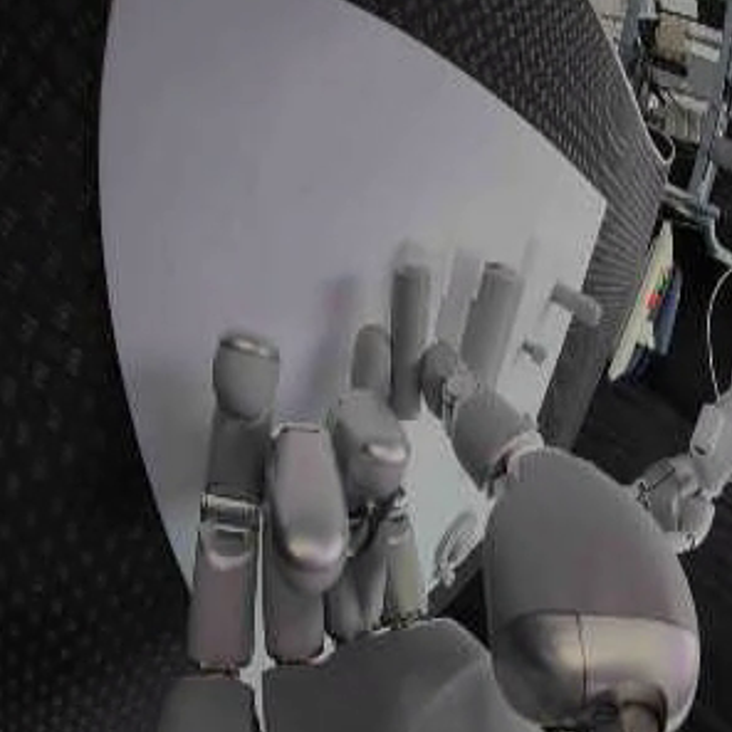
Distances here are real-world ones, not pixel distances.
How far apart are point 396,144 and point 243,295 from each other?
7.5 cm

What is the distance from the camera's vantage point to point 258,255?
10.9 centimetres

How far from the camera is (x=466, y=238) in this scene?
0.167 meters

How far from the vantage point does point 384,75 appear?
0.109m

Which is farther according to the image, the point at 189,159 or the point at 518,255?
the point at 518,255

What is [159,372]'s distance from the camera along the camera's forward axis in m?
0.099

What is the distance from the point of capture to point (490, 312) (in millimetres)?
158

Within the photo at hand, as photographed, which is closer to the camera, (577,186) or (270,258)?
(270,258)

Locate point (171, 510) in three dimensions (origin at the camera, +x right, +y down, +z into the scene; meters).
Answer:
(-0.079, 0.042, 0.116)

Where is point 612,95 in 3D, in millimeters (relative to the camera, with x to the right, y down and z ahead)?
(209, -213, 215)

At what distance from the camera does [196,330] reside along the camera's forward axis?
0.104 meters

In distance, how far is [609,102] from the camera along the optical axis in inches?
8.54

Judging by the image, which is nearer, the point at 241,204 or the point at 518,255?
the point at 241,204

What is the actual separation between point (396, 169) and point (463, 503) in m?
0.263

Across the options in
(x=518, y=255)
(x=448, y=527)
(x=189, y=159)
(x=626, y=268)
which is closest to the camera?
(x=189, y=159)

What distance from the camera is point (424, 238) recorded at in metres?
0.150

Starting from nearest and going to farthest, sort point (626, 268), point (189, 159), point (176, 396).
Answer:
1. point (189, 159)
2. point (176, 396)
3. point (626, 268)

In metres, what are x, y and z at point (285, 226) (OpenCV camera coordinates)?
(-0.028, -0.039, 0.111)

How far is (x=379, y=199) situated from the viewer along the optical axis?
0.424 feet

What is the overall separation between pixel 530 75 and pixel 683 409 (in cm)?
220.5

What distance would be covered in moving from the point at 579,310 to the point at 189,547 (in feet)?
0.934

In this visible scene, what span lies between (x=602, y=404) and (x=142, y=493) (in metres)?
2.096

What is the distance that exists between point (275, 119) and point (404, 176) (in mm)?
57
